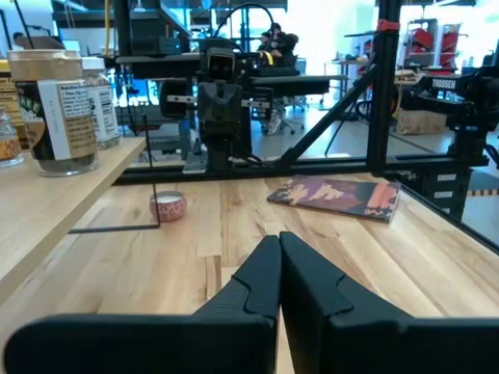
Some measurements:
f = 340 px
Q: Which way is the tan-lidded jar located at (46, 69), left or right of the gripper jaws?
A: left
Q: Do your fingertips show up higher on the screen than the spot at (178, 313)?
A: yes
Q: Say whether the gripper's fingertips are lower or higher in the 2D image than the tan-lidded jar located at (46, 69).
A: lower
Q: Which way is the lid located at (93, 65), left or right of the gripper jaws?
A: left
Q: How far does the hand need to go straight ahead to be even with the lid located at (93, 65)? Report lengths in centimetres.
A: 35.5 cm
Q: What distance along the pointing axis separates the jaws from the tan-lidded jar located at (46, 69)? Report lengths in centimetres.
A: 23.2 cm
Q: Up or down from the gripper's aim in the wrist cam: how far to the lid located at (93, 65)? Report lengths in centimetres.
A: 5.9 cm up
